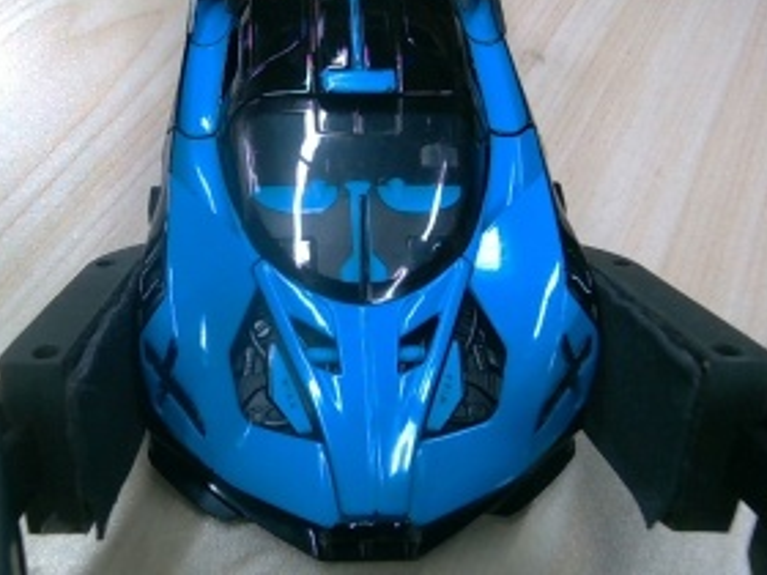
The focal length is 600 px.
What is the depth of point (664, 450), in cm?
6.6
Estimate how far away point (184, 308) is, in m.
0.084
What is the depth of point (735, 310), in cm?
11.2
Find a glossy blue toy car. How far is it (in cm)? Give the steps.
Location: (368, 329)
Opposite edges: (152, 238), (571, 238)
Apparent span = 571 - 152 = 419 px
Physical span: about 6.4 cm
Depth = focal length * physical span / apparent span = 600 * 6.4 / 419 = 9.2 cm
